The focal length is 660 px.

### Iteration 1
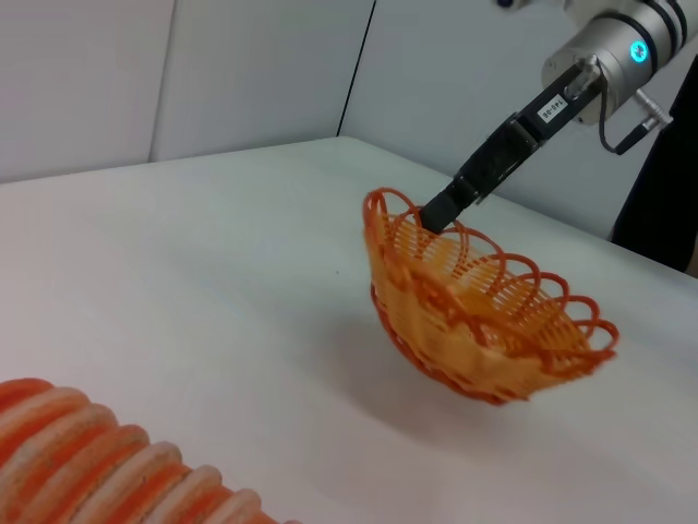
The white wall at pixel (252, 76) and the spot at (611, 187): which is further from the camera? Probably the spot at (611, 187).

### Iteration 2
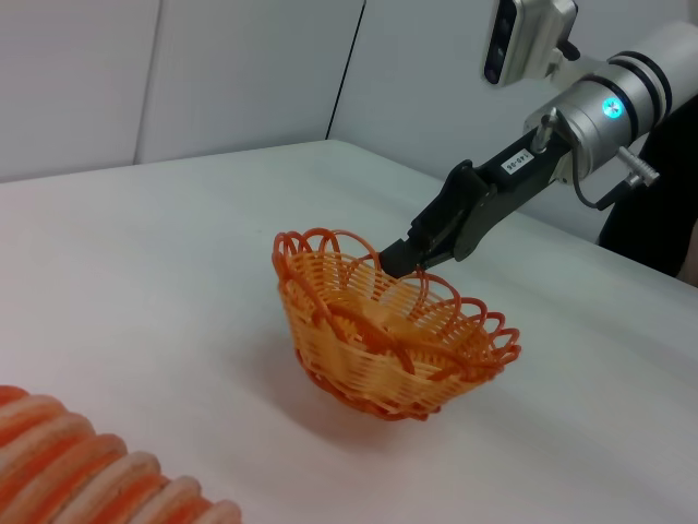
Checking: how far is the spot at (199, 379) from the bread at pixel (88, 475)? Approximately 13 cm.
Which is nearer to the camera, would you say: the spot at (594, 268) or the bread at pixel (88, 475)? Should be the bread at pixel (88, 475).
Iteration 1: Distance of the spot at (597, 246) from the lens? 74 cm, roughly.
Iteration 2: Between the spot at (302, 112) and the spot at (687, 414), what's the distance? It's about 52 cm.
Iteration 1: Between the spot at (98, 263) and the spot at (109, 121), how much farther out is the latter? That's about 12 cm.
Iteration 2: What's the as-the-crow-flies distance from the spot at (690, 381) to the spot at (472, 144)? About 40 cm.
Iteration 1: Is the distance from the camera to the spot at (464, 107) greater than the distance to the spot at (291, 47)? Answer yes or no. yes
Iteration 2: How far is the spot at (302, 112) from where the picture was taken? Estimated at 79 cm.
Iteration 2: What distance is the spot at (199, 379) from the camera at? Somewhere near 33 cm.
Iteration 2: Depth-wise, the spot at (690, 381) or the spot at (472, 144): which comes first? the spot at (690, 381)
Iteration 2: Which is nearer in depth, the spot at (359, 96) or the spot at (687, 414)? The spot at (687, 414) is nearer the lens.
